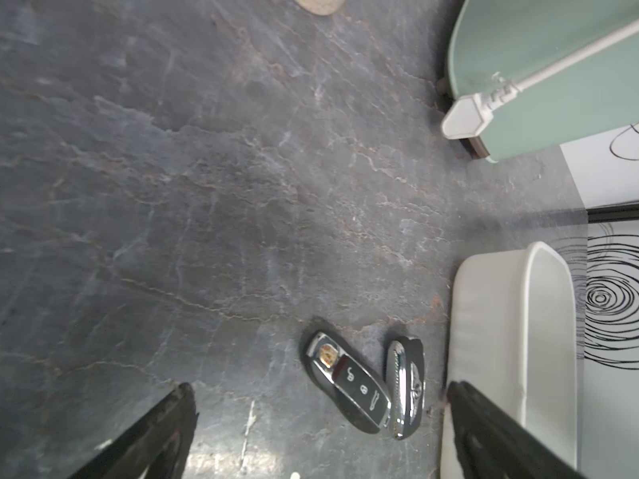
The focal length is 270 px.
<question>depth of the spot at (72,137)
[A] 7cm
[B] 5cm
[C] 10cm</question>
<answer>C</answer>
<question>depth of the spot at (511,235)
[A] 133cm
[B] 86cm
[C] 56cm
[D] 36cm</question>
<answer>D</answer>
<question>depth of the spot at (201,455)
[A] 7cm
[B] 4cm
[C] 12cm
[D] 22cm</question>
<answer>C</answer>
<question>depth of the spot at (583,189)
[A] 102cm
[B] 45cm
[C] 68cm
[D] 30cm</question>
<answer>C</answer>
